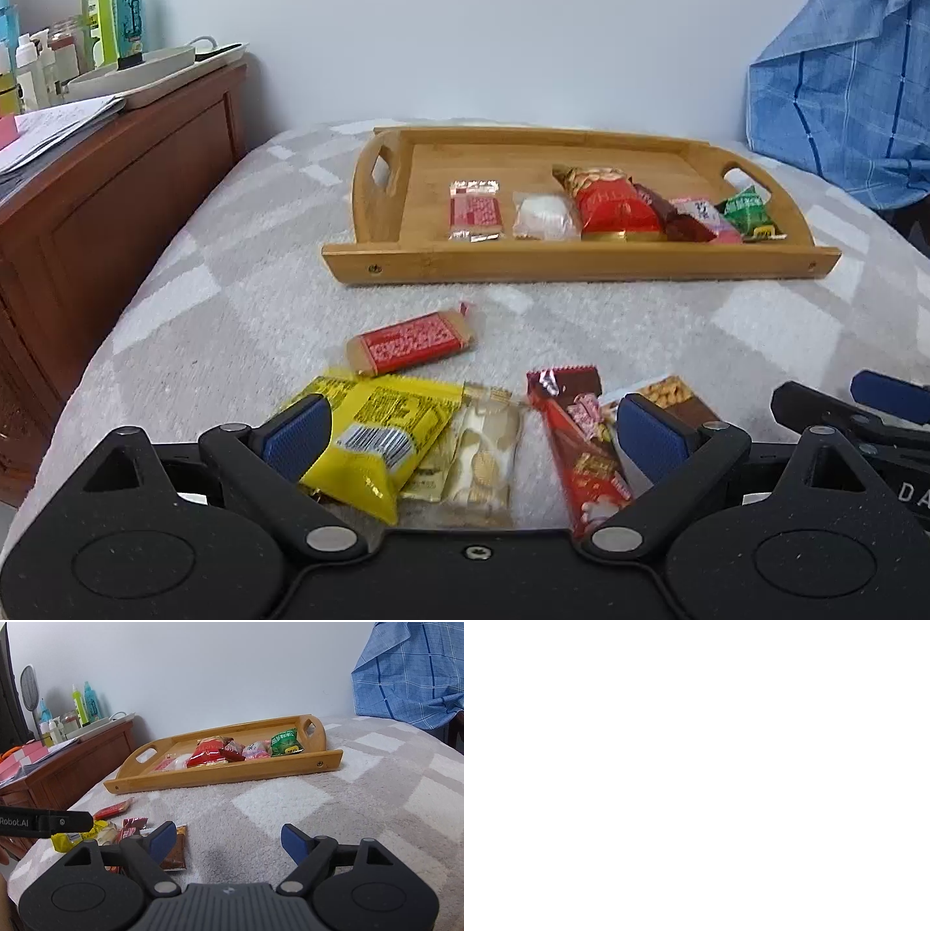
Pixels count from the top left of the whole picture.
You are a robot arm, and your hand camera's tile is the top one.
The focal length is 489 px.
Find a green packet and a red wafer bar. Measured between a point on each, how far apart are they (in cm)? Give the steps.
Green packet: at (750, 209), depth ≈ 33.5 cm
Red wafer bar: at (412, 344), depth ≈ 24.8 cm
Offset across the image ≈ 26.1 cm
Depth offset = 33.5 - 24.8 = 8.7 cm
Distance = √(offset across the image² + depth offset²) = √(26.1² + 8.7²) = 27.5 cm
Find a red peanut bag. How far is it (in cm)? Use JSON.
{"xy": [613, 205], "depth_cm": 32.0}
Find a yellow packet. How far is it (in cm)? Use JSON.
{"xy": [375, 443], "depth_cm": 18.2}
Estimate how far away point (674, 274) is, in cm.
30.9
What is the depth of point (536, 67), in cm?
67.5
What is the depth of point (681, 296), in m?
0.300
